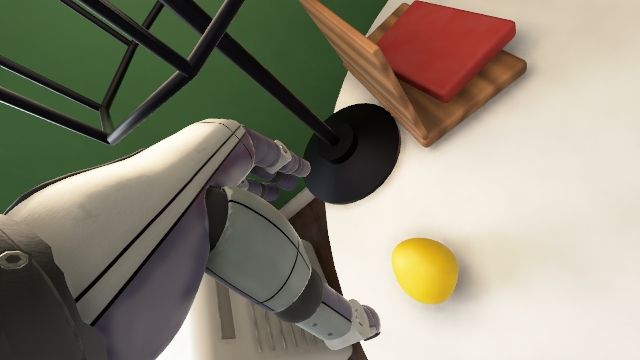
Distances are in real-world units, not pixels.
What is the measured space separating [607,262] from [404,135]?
297 mm

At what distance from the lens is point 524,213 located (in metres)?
0.331

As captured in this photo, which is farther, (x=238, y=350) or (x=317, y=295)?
(x=238, y=350)

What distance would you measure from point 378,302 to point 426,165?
0.738ft

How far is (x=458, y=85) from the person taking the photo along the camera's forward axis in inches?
15.74

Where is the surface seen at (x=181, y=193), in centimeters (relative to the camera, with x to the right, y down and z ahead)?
(-3.6, 0.3, 6.8)

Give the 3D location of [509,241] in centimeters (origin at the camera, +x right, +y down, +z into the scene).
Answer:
(23.5, 7.6, 32.9)

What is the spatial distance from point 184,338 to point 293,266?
2.397 ft

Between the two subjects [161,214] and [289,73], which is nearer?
[161,214]

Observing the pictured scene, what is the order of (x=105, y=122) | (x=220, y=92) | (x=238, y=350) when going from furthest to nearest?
(x=220, y=92) > (x=238, y=350) > (x=105, y=122)

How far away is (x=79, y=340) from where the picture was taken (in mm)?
42

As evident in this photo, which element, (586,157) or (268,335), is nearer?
(586,157)

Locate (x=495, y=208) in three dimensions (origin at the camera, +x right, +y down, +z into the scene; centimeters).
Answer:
(23.2, 3.8, 35.1)

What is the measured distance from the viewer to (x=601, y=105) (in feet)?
1.070

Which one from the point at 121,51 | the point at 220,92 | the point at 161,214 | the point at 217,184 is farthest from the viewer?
the point at 220,92

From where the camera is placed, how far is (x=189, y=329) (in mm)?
646

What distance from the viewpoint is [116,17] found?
144 mm

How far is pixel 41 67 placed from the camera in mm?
698

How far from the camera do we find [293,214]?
5.079ft

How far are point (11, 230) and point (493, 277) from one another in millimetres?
401

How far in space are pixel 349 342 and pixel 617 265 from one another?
330 millimetres

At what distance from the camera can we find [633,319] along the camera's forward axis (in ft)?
0.825

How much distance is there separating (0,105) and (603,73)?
129.2 centimetres
